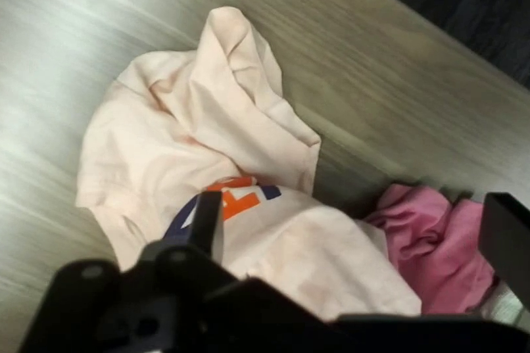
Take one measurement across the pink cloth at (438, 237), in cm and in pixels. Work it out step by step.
True size ≈ 11.2 cm
Edges: (407, 185), (479, 305)
Size in pixels = √((479 − 407)² + (305 − 185)²) = 140 px
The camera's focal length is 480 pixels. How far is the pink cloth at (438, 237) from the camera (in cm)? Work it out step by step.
Depth = focal length × true size ÷ size in pixels = 480 × 11.2 ÷ 140 = 38.4 cm
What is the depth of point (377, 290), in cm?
33.3
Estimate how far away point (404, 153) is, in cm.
39.6
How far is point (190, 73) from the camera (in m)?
0.351
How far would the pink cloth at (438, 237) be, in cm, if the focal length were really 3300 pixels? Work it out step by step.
Depth = focal length × true size ÷ size in pixels = 3300 × 11.2 ÷ 140 = 264.0 cm
